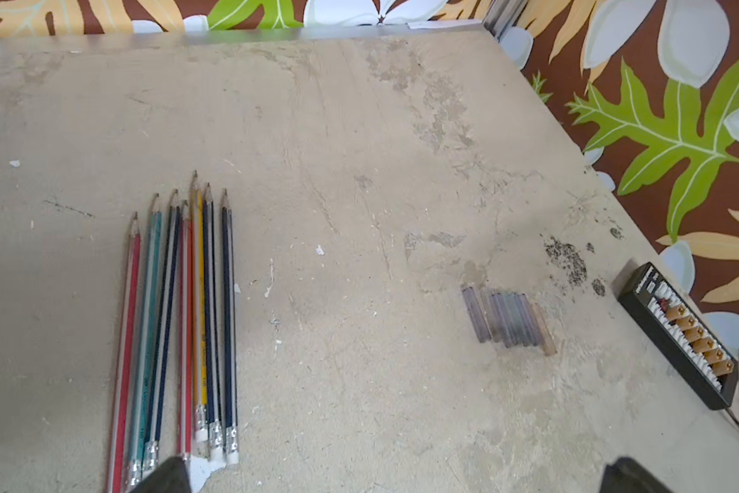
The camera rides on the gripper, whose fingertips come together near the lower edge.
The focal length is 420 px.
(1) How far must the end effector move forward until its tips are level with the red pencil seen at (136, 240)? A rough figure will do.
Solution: approximately 20 cm
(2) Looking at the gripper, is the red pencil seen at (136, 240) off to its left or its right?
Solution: left
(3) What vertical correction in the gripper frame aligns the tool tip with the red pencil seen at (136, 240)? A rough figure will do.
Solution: 4 cm down
